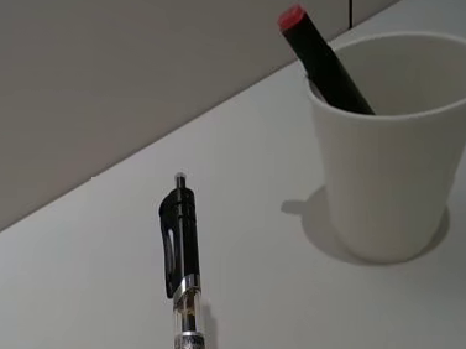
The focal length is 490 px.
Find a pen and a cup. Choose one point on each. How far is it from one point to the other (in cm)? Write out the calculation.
Pen: pixel (325, 69), depth ≈ 25.6 cm
Cup: pixel (391, 161), depth ≈ 24.0 cm
Offset across the image ≈ 5.7 cm
Depth offset = 25.6 - 24.0 = 1.6 cm
Total distance = √(offset across the image² + depth offset²) = √(5.7² + 1.6²) = 5.9 cm
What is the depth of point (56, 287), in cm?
35.4
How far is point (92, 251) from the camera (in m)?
0.373
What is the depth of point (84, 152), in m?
0.446
